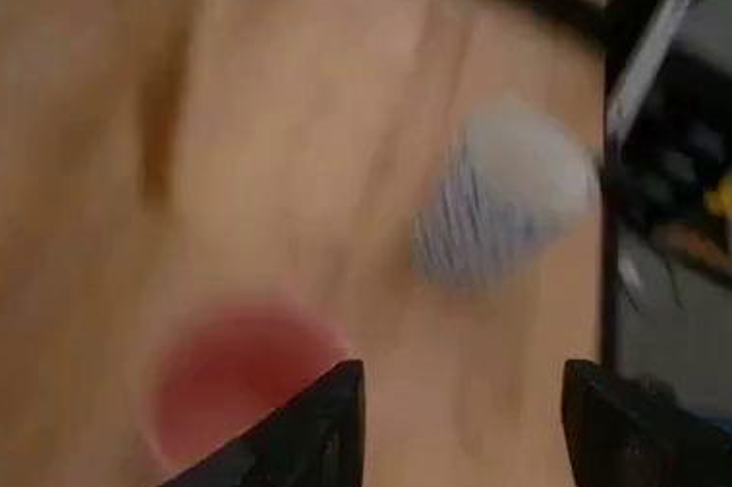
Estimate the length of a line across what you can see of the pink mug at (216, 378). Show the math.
Physical size ≈ 7.6 cm
Edge pixels: (154, 422), (306, 317)
Size in the image = √((306 - 154)² + (422 - 317)²) = 185 px
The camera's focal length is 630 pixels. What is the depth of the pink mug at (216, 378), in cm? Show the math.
Distance = focal length · physical size / size in the image = 630 · 7.6 / 185 = 25.9 cm
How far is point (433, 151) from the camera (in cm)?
49.7
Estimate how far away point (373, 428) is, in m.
0.364
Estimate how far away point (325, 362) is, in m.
0.281
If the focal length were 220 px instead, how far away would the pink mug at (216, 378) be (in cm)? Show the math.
Distance = focal length · physical size / size in the image = 220 · 7.6 / 185 = 9.0 cm
